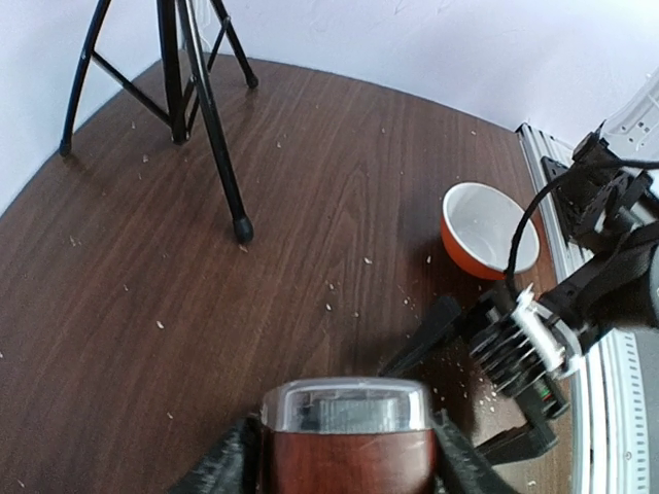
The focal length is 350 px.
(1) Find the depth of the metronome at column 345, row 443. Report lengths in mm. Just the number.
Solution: 71
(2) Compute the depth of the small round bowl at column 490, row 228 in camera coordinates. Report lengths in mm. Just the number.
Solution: 375
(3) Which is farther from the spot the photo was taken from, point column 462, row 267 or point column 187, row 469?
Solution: point column 462, row 267
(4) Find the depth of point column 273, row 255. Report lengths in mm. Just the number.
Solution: 330
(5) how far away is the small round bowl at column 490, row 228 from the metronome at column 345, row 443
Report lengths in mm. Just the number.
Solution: 358
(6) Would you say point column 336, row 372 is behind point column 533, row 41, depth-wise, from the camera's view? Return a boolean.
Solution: false
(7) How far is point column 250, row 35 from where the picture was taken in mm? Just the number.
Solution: 575
